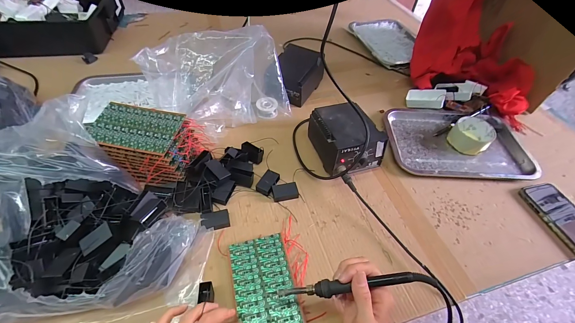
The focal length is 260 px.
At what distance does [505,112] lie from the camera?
2.181 feet

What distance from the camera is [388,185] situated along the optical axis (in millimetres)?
543

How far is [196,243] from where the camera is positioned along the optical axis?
1.450 feet

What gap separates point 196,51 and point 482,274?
0.700m

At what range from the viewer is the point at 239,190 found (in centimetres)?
52.5

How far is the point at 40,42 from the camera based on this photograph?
782mm

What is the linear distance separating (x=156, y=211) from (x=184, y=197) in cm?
5.0

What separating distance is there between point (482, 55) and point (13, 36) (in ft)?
4.431

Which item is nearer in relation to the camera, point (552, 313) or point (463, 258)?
point (463, 258)

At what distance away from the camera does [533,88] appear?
0.662 metres

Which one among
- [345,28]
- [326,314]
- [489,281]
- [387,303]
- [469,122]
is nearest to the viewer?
[387,303]

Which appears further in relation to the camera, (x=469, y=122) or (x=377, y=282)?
(x=469, y=122)

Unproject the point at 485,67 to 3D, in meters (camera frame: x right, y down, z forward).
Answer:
(0.548, -0.260, 0.727)

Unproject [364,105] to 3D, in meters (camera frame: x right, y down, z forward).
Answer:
(0.216, -0.157, 0.734)

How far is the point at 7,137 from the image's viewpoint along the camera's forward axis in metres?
0.469

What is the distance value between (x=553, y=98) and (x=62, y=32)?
3047mm

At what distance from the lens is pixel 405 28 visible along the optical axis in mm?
989

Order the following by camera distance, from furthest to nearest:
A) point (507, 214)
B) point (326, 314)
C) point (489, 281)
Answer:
1. point (507, 214)
2. point (489, 281)
3. point (326, 314)

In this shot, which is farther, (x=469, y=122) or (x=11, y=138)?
(x=469, y=122)

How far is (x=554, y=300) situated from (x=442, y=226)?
1112mm

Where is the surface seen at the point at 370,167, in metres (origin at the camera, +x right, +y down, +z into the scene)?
(0.174, 0.013, 0.550)

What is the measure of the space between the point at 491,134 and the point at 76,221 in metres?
0.817

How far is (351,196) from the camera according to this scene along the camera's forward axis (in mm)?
520
